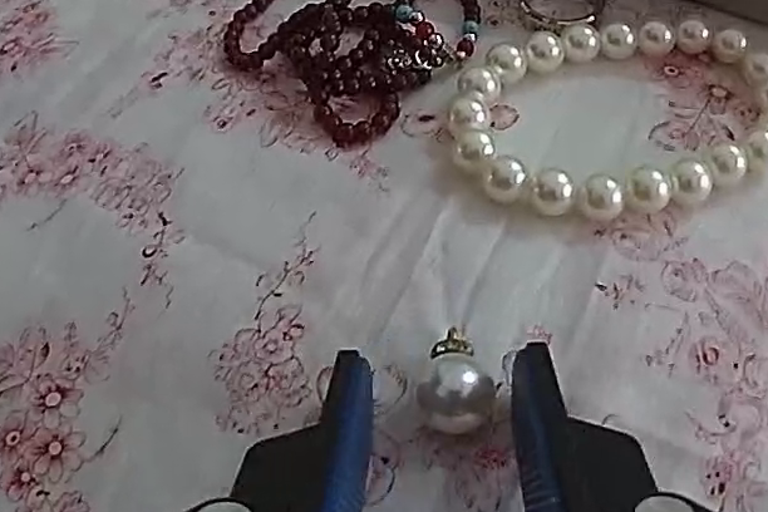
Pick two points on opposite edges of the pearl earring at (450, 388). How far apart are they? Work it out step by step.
True size ≈ 1.4 cm
Edge pixels: (430, 360), (479, 428)
Size in pixels = √((479 − 430)² + (428 − 360)²) = 84 px
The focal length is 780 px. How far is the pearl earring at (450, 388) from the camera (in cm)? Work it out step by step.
Depth = focal length × true size ÷ size in pixels = 780 × 1.4 ÷ 84 = 13.0 cm
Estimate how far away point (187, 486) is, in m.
0.119
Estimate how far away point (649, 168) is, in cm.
14.9
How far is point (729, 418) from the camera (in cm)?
12.3
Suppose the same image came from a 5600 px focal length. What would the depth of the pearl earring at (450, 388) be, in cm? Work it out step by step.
Depth = focal length × true size ÷ size in pixels = 5600 × 1.4 ÷ 84 = 93.3 cm
